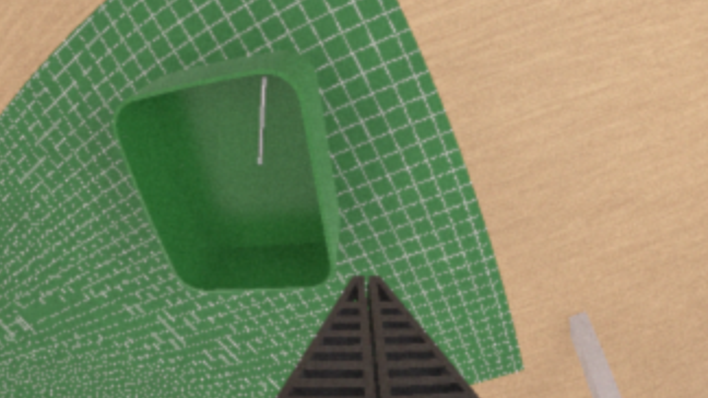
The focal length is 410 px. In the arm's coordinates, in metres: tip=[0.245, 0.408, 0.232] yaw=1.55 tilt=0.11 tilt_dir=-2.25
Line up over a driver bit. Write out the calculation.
Driver bit: at (263, 119)
Spot straight below the gripper: (370, 71)
Error right in the image ~ -0.088 m
Error up in the image ~ -0.042 m
Image right, in the arm's axes = (cos(yaw), sin(yaw)) = (cos(1.55), sin(1.55)) = (0.021, 1.000)
Image up, in the arm's axes = (-sin(yaw), cos(yaw)) = (-1.000, 0.021)
Move = error right * image right + error up * image up = -0.088 * (0.021, 1.000) + (-0.042) * (-1.000, 0.021) = (0.040, -0.089) m
New position = tip + move = (0.245, 0.408) + (0.040, -0.089) = (0.285, 0.319) m
Distance to move = sqrt(0.040**2 + (-0.089)**2) = 0.098 m
Lined up already (within 0.02 m)? 0.098 >= 0.02, so no
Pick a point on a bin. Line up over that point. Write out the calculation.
Bin: at (223, 182)
Spot straight below the gripper: (370, 71)
Error right in the image ~ -0.133 m
Error up in the image ~ -0.107 m
Image right, in the arm's axes = (cos(yaw), sin(yaw)) = (cos(1.55), sin(1.55)) = (0.021, 1.000)
Image up, in the arm's axes = (-sin(yaw), cos(yaw)) = (-1.000, 0.021)
Move = error right * image right + error up * image up = -0.133 * (0.021, 1.000) + (-0.107) * (-1.000, 0.021) = (0.104, -0.135) m
New position = tip + move = (0.245, 0.408) + (0.104, -0.135) = (0.349, 0.273) m
Distance to move = sqrt(0.104**2 + (-0.135)**2) = 0.170 m
Lined up already (within 0.02 m)? 0.170 >= 0.02, so no
